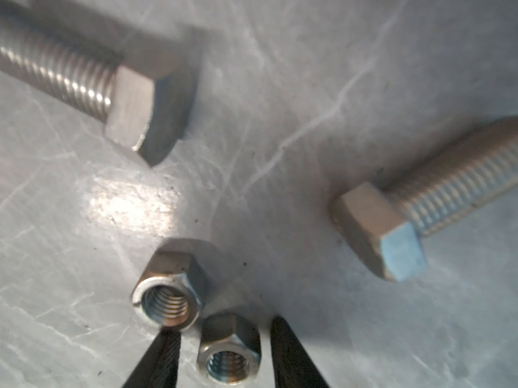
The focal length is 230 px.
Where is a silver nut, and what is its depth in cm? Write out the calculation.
Pixel: (229, 359)
Edges: (200, 343), (261, 354)
Size in pixels = √((261 − 200)² + (354 − 343)²) = 62 px
True size ≈ 2.3 cm
Depth = focal length × true size / size in pixels = 230 × 2.3 / 62 = 8.5 cm
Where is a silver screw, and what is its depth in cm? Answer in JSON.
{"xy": [384, 221], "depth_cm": 5.4}
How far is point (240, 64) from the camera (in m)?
0.064
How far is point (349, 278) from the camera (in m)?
0.085
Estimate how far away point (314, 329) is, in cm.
9.5
